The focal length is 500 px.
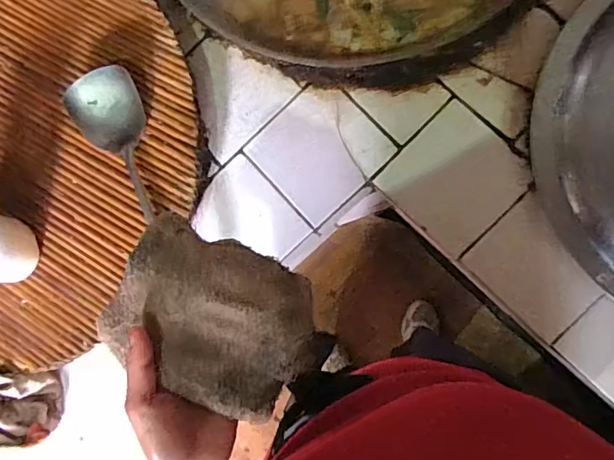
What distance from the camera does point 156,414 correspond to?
362 millimetres

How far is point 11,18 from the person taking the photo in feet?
2.338

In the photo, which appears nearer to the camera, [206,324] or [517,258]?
[206,324]

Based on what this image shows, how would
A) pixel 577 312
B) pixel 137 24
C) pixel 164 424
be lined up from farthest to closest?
pixel 137 24 → pixel 577 312 → pixel 164 424

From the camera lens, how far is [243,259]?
0.406 m

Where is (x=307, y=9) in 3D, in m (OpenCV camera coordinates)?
(0.000, -0.312, 0.740)

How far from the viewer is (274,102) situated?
27.22 inches

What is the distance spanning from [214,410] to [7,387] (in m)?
0.413

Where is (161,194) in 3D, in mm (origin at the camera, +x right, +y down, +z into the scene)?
(-184, -43, 642)

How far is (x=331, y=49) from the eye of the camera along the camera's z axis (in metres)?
0.728

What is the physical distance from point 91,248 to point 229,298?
1.158ft

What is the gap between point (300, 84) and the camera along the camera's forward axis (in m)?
0.689

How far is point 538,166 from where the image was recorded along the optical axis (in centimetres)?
62.4

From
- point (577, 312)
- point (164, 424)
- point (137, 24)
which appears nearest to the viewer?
point (164, 424)

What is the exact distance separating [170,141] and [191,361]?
1.157 feet

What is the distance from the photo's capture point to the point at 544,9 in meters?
0.652

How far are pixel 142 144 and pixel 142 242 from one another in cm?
28.8

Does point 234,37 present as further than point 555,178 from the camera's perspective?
Yes

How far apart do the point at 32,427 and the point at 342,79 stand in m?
0.614

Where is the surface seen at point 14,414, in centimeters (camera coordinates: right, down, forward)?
(-38.5, 24.4, 64.5)

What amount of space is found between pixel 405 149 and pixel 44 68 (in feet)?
1.628

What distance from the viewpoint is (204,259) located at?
39.6cm

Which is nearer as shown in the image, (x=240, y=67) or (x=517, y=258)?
(x=517, y=258)
